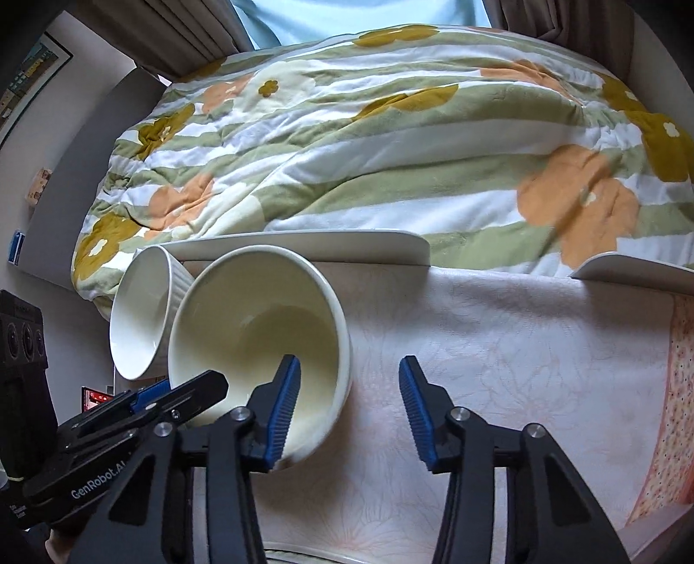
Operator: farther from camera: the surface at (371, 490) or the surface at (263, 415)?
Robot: the surface at (371, 490)
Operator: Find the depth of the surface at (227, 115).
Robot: about 61.4 centimeters
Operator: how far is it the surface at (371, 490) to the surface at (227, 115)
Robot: about 90.7 centimeters
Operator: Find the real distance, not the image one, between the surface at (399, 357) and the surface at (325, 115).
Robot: about 54.6 centimeters
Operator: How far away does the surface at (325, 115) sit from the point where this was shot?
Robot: about 48.0 centimeters
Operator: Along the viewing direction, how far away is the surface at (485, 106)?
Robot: about 29.6 centimeters
